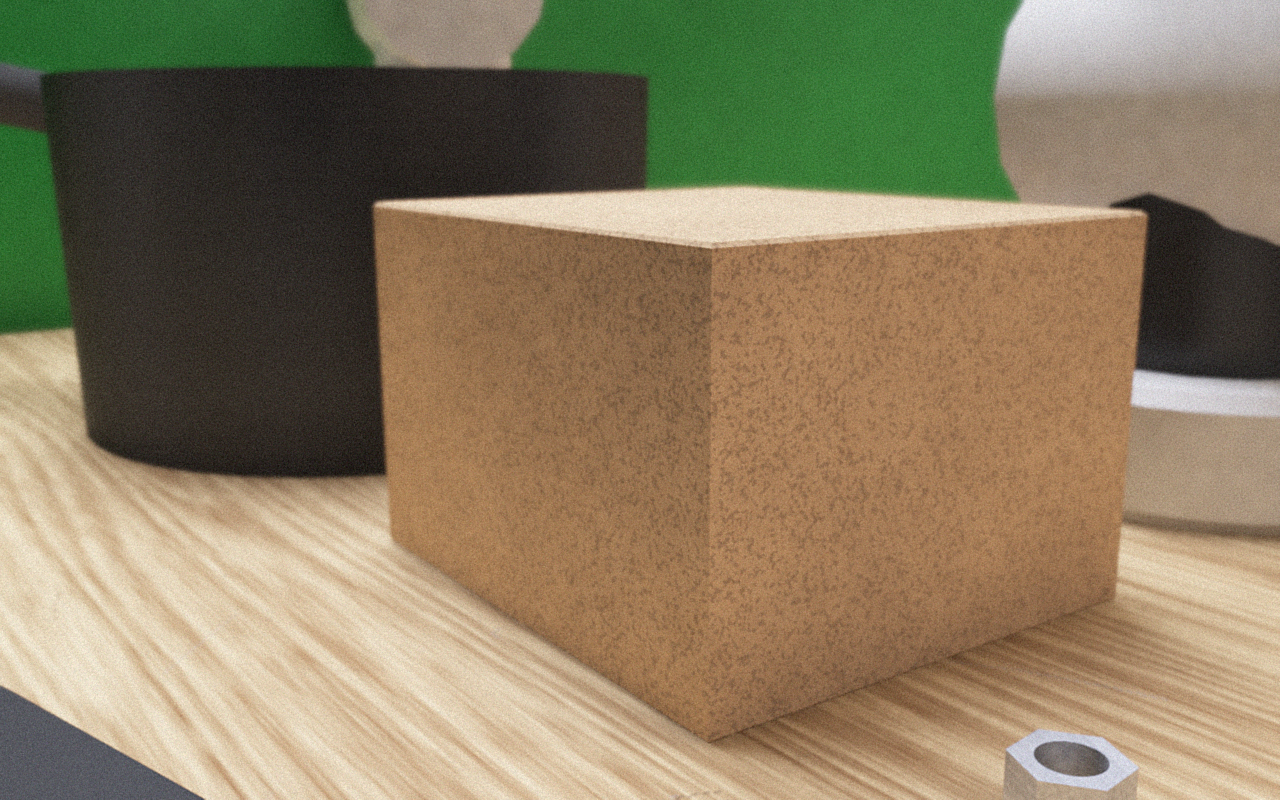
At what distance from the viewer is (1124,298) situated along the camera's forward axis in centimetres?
24.8

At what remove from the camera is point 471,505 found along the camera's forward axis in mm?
265

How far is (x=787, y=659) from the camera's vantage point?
0.211 meters

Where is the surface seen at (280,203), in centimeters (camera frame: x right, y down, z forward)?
(-9.8, -5.4, 34.0)

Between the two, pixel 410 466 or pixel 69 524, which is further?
pixel 69 524

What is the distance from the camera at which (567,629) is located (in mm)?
237

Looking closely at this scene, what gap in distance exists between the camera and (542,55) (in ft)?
2.484

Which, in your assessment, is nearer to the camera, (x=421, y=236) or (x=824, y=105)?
(x=421, y=236)

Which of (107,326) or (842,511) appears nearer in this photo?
(842,511)

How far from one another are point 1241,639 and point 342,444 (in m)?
0.235

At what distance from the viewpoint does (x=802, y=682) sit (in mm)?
214

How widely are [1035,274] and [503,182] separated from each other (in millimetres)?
174

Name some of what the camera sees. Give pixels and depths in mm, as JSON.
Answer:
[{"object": "pot", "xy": [279, 234], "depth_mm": 342}]

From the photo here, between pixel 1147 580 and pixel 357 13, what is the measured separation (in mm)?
495

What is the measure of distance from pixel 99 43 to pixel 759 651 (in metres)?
0.540

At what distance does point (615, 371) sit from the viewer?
0.212m

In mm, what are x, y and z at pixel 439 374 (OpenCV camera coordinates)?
(-43, -6, 269)

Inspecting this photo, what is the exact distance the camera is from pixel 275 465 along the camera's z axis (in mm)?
359
